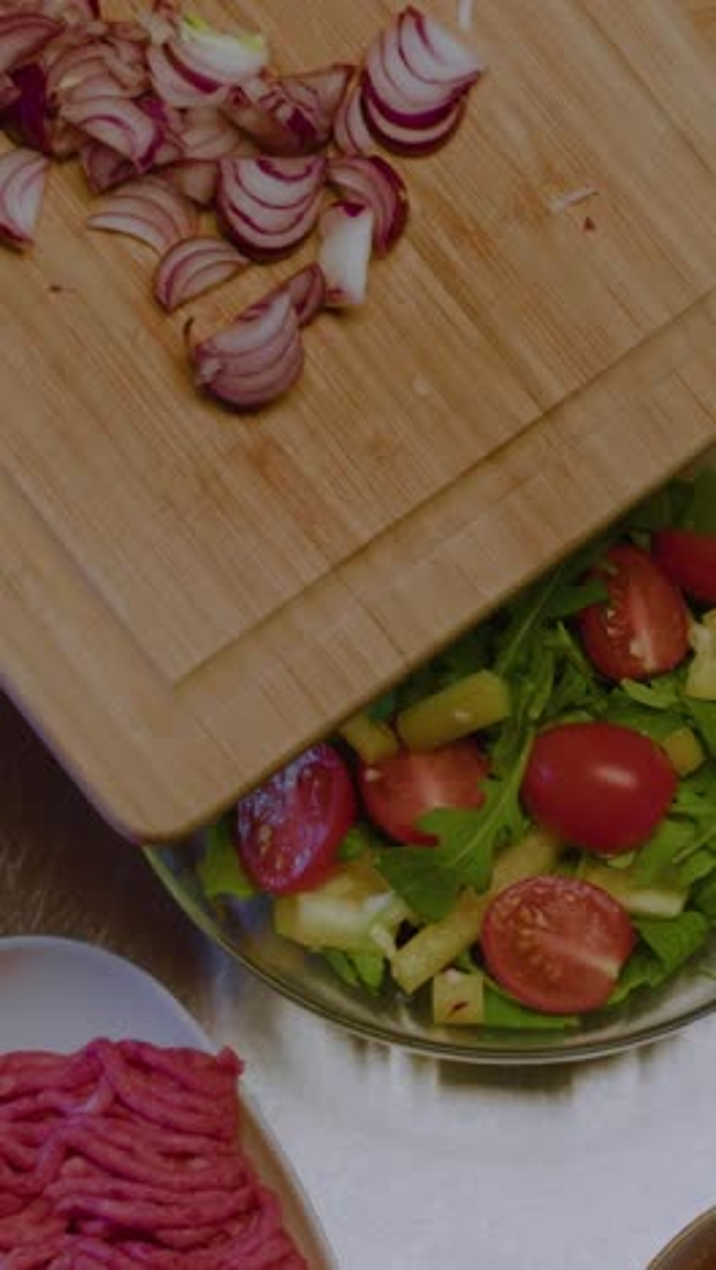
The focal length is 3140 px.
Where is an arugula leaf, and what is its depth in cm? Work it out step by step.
Pixel: (456, 848)
Endpoints: (405, 899), (530, 747)
Apparent size = √((530 - 405)² + (899 - 747)²) = 197 px
Physical size ≈ 4.9 cm
Distance from the camera = focal length · physical size / apparent size = 3140 · 4.9 / 197 = 78.1 cm
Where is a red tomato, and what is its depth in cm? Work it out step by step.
Pixel: (598, 785)
Endpoints: (527, 769), (668, 801)
Apparent size = √((668 - 527)² + (801 - 769)²) = 145 px
Physical size ≈ 3.6 cm
Distance from the camera = focal length · physical size / apparent size = 3140 · 3.6 / 145 = 78.0 cm
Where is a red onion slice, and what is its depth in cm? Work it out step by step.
Pixel: (253, 356)
Endpoints: (212, 394), (294, 313)
Apparent size = √((294 - 212)² + (394 - 313)²) = 115 px
Physical size ≈ 2.6 cm
Distance from the camera = focal length · physical size / apparent size = 3140 · 2.6 / 115 = 71.0 cm
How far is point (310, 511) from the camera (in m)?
0.709
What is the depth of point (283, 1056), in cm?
83.9
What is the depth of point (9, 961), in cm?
80.0
